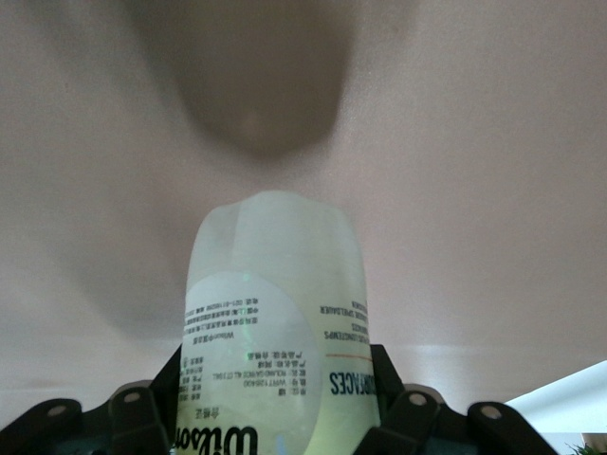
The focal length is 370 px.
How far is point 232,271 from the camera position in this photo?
0.12m

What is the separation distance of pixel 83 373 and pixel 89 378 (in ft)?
0.08

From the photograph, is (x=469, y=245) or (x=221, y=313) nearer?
(x=221, y=313)

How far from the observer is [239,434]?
0.10 meters

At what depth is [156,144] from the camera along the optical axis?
0.607 ft

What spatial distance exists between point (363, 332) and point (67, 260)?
244 millimetres

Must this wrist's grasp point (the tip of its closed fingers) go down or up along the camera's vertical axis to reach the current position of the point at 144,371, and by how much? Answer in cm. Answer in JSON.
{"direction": "down", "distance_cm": 12.9}

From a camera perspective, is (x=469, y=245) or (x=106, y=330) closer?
(x=469, y=245)

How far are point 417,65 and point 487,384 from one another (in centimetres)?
59.6

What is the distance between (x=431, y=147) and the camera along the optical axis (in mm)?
190

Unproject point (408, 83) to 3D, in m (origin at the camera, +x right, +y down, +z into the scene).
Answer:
(0.045, -0.065, 0.161)

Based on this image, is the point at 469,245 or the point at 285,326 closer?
the point at 285,326

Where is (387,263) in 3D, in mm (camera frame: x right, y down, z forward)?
(62, 25, 283)

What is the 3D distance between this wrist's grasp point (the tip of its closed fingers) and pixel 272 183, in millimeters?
101

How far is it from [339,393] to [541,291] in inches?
11.57

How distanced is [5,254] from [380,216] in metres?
0.27

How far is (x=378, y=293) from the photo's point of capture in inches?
12.71

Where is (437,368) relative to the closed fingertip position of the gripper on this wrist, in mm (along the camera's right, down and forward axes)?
(194, 129, 348)

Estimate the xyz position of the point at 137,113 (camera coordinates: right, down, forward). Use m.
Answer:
(-0.078, -0.055, 0.170)

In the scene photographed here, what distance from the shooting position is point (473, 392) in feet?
2.10

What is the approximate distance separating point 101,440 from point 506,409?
0.12 meters

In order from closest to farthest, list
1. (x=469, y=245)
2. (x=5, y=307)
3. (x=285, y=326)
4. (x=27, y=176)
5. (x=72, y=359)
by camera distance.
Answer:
1. (x=285, y=326)
2. (x=27, y=176)
3. (x=469, y=245)
4. (x=5, y=307)
5. (x=72, y=359)

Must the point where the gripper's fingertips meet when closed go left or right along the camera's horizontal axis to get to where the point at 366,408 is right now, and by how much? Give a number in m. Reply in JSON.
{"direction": "right", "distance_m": 0.029}

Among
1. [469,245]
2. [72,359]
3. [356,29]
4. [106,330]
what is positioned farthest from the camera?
[72,359]

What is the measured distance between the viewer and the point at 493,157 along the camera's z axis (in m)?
0.20

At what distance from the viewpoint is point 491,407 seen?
0.10m

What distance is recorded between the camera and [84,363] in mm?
470
